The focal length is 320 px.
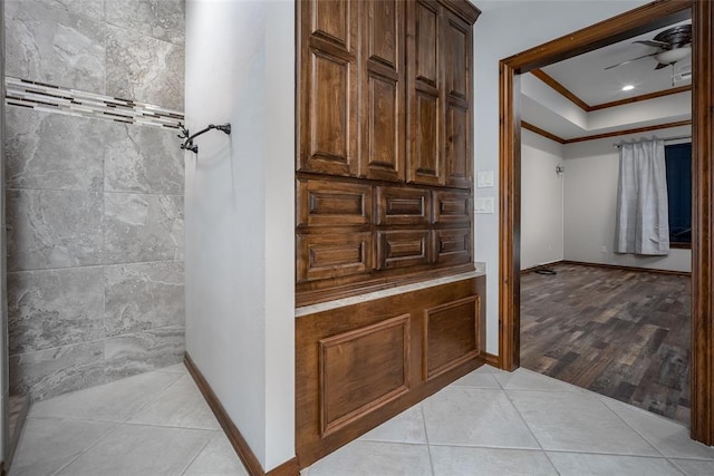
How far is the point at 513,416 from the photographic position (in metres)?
1.66

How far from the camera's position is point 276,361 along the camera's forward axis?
1.18 meters

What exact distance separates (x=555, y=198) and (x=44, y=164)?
7.83 meters

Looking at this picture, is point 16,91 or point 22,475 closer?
point 22,475

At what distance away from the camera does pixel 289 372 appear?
123 centimetres

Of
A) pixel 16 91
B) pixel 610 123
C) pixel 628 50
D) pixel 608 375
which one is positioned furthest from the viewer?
pixel 610 123

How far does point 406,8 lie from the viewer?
1.76 meters

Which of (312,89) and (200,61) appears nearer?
(312,89)

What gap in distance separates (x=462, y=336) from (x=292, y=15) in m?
1.94

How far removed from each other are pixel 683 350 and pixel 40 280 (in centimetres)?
442

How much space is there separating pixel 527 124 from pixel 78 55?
6.03 metres

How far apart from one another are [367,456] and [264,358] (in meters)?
0.67

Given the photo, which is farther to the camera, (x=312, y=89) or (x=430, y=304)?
(x=430, y=304)

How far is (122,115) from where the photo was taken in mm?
2039

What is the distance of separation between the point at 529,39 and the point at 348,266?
6.14ft

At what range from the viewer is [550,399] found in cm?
183

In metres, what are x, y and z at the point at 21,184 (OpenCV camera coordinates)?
(-1.81, -0.29, 1.73)

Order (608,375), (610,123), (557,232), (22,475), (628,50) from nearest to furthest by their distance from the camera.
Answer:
(22,475) → (608,375) → (628,50) → (610,123) → (557,232)

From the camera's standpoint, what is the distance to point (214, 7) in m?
1.68

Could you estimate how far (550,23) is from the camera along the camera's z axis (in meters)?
1.94

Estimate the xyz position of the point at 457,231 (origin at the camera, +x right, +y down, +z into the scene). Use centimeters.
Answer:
(68, -4, 215)

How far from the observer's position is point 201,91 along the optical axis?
6.25 feet

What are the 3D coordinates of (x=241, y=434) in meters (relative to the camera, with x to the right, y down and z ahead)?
(-0.50, 0.84, 1.38)
